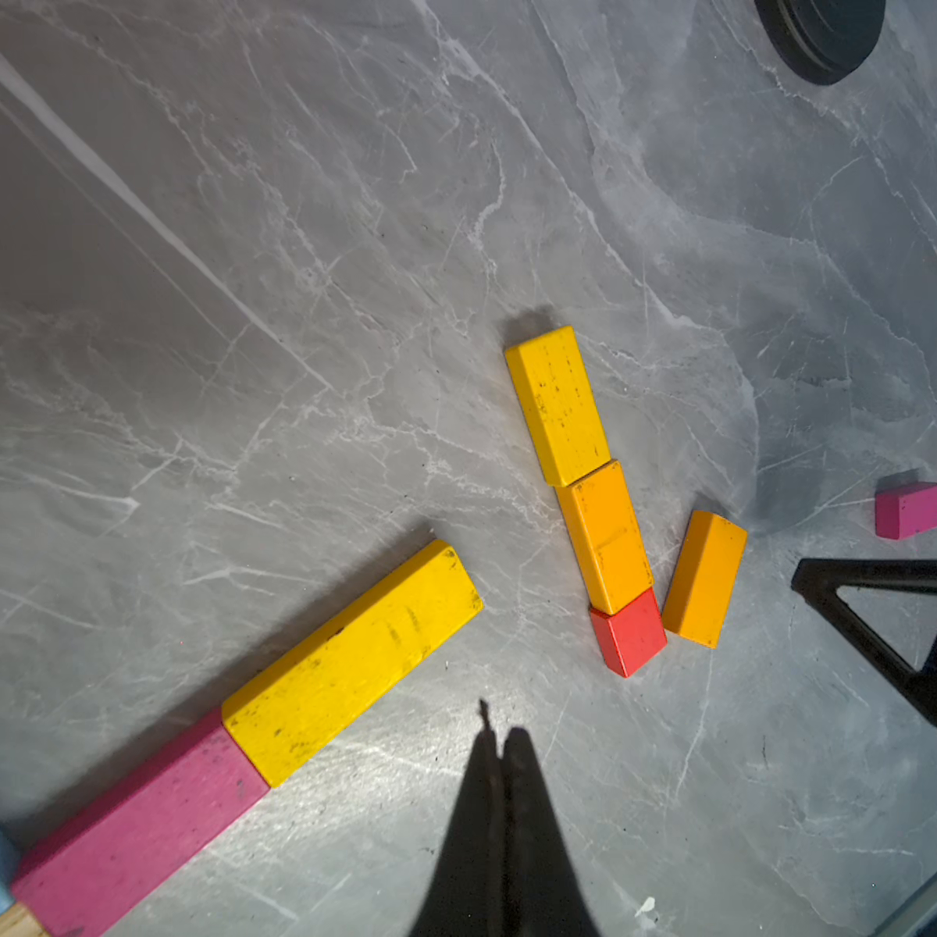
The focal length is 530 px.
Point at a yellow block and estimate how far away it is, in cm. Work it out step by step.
Pixel: (306, 697)
Edges: (326, 623), (383, 694)
Span in pixels = √((383 − 326)² + (694 − 623)²) = 91 px
True span ≈ 3.2 cm
Distance from the camera = focal length × true span / span in pixels = 530 × 3.2 / 91 = 18.6 cm
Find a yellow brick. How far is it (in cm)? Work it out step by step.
Pixel: (597, 502)
Edges: (587, 475), (626, 603)
Span in pixels = √((626 − 587)² + (603 − 475)²) = 134 px
True span ≈ 6.0 cm
Distance from the camera = focal length × true span / span in pixels = 530 × 6.0 / 134 = 23.7 cm
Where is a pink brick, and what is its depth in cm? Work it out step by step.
Pixel: (108, 856)
Edges: (108, 791), (171, 874)
Span in pixels = √((171 − 108)² + (874 − 791)²) = 104 px
True span ≈ 3.1 cm
Distance from the camera = focal length × true span / span in pixels = 530 × 3.1 / 104 = 15.8 cm
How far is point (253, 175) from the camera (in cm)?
17.7
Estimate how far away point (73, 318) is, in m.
0.156
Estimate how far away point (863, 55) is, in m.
0.319
